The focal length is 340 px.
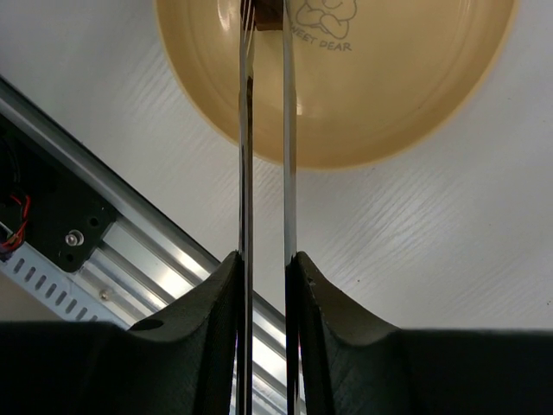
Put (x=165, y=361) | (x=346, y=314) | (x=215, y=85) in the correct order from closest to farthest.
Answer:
(x=165, y=361), (x=346, y=314), (x=215, y=85)

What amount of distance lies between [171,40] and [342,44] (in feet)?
0.343

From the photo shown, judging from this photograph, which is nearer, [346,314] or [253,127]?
[346,314]

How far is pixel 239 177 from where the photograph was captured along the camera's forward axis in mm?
239

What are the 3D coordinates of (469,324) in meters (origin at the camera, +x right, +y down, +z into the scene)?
(0.145, 0.086, 0.252)

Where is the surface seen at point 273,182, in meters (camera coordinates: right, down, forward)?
(-0.002, -0.020, 0.241)

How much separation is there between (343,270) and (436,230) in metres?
0.071

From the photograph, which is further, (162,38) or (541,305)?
(541,305)

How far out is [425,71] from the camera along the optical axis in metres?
0.205

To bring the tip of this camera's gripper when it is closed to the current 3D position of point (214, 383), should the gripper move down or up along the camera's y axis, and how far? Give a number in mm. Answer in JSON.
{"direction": "down", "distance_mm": 17}

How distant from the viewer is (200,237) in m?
0.260

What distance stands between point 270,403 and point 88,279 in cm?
18.6

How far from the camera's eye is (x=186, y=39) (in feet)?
0.685

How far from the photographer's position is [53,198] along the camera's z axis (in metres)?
0.254

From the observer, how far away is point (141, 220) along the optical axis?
260 mm

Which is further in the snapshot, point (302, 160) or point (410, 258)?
point (410, 258)

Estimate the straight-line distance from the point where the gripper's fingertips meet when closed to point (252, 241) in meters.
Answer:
0.107

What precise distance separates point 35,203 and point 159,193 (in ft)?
0.320

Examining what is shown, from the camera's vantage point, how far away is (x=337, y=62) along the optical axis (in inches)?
8.35

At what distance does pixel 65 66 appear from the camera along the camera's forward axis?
0.237 meters

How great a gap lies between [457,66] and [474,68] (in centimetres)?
1.1

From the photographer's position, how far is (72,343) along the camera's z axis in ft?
0.107

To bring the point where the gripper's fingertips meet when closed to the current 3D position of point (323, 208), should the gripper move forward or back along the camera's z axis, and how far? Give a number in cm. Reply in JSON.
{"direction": "forward", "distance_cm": 9.3}

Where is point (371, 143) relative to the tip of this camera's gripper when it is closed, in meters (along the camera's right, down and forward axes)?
(0.064, -0.062, 0.064)

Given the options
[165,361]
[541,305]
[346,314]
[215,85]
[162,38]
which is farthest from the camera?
[541,305]

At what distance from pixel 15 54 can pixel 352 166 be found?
24.9 cm

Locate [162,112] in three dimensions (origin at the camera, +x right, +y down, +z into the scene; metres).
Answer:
(-0.080, -0.069, 0.237)
